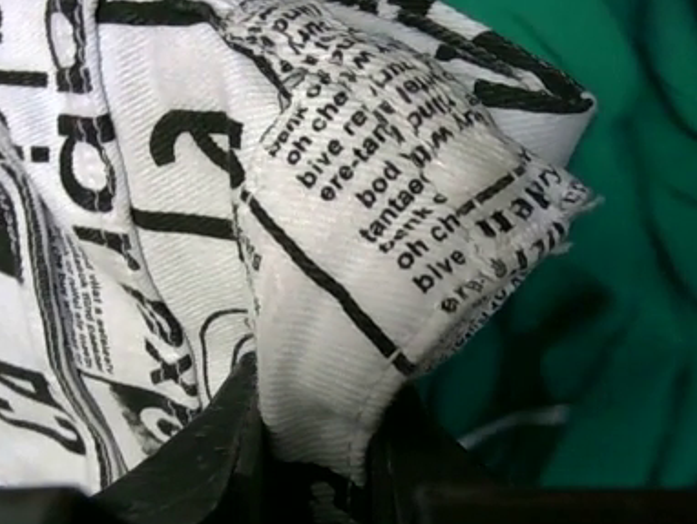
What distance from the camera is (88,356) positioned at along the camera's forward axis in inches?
7.24

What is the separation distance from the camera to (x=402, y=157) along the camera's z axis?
100 mm

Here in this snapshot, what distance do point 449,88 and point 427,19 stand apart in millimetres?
25

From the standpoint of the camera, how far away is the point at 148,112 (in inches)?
5.27

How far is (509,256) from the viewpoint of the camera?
96 mm

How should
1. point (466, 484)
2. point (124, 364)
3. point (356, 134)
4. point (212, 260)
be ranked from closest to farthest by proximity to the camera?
1. point (466, 484)
2. point (356, 134)
3. point (212, 260)
4. point (124, 364)

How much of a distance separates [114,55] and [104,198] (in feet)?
0.100

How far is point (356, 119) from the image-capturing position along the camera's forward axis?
4.05 inches

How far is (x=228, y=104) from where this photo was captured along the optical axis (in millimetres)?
118

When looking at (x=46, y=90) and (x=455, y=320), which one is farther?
(x=46, y=90)

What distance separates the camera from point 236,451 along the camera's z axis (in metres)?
0.093

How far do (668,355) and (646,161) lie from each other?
0.038 metres

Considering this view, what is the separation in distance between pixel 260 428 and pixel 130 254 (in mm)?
65

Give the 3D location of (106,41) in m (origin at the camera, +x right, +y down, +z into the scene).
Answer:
(-0.044, -0.040, 0.133)

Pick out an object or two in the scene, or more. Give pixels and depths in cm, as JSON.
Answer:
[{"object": "newsprint-pattern cloth", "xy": [55, 216], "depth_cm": 16.5}, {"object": "green garment", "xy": [639, 125], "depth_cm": 12.5}]

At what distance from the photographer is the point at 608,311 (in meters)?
0.137

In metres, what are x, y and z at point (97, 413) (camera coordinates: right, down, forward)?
(-0.068, 0.041, 0.195)
